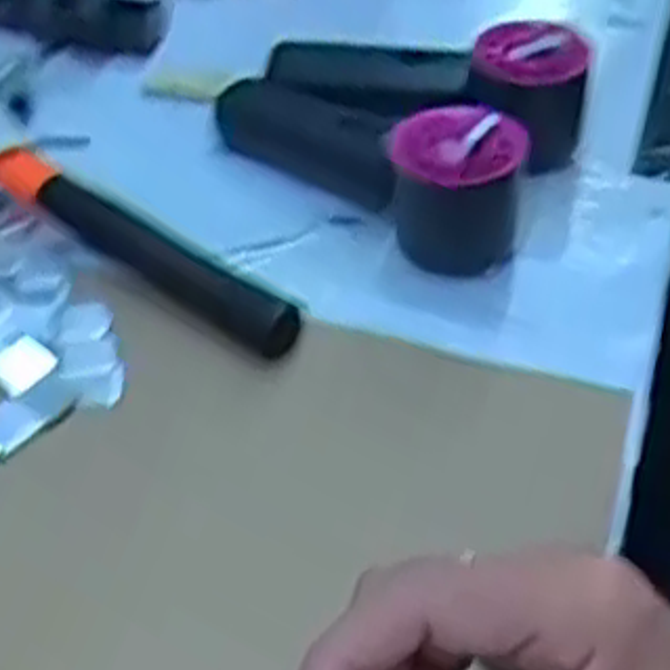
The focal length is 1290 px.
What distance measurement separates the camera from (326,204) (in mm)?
598

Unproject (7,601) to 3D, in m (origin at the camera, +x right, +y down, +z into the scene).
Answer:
(-0.130, 0.106, 0.509)

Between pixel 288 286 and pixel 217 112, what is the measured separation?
12.8cm

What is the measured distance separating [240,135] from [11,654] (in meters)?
0.261

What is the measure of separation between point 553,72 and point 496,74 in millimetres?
28

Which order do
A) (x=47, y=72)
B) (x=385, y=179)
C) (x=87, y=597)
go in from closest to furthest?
(x=87, y=597), (x=385, y=179), (x=47, y=72)

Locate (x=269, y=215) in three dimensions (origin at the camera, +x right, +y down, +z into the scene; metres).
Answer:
(-0.030, -0.056, 0.605)

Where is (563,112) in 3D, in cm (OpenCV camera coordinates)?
(11.0, -10.7, 62.3)

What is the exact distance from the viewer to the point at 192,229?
23.58 inches

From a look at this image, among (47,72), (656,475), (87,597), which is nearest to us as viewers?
(87,597)

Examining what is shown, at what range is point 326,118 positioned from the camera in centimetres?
60.0

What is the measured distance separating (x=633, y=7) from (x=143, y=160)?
30.2 centimetres

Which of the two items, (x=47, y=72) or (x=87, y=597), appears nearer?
(x=87, y=597)

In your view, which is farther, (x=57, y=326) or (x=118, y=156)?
(x=118, y=156)

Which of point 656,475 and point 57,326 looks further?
point 656,475

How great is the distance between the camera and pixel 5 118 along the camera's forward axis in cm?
58.5

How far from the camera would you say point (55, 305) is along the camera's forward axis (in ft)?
1.758

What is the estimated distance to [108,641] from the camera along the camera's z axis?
52.1 centimetres

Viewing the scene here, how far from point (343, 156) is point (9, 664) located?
0.874ft

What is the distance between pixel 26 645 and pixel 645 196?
1.145 ft

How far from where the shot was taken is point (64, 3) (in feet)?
2.229

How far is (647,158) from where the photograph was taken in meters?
0.645

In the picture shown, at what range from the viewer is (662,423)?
4.410 ft
